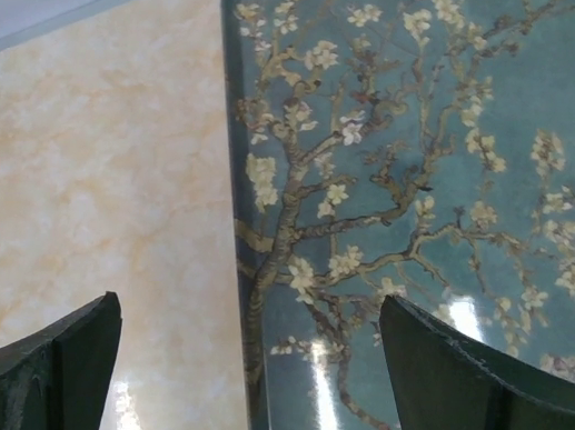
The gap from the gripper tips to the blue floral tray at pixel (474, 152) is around 0.256 m.
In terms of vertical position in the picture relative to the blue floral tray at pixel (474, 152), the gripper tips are further down.
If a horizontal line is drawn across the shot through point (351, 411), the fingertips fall above it.
